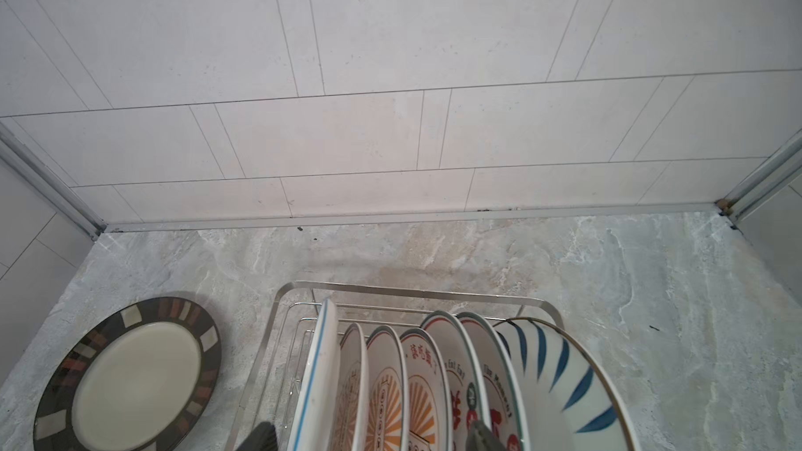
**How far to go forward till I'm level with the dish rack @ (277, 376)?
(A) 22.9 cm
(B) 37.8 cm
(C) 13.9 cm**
(A) 22.9 cm

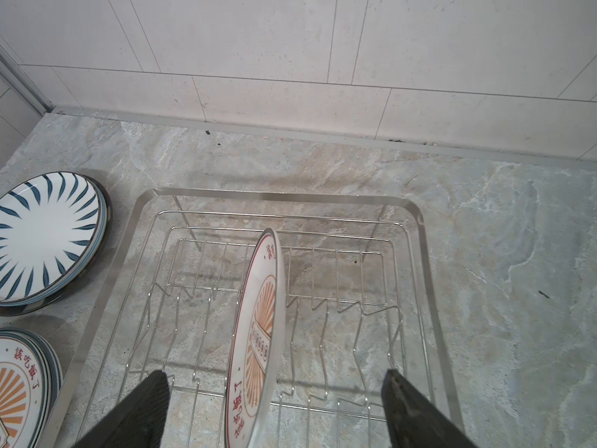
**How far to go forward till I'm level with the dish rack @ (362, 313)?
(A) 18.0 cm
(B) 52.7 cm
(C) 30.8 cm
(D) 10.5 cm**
(A) 18.0 cm

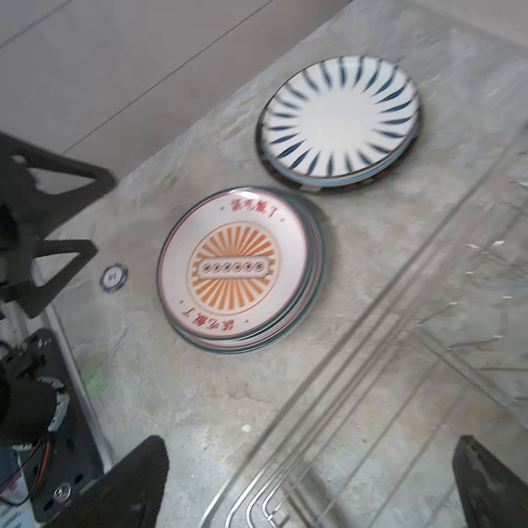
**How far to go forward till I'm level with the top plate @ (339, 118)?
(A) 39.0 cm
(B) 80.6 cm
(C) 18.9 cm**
(A) 39.0 cm

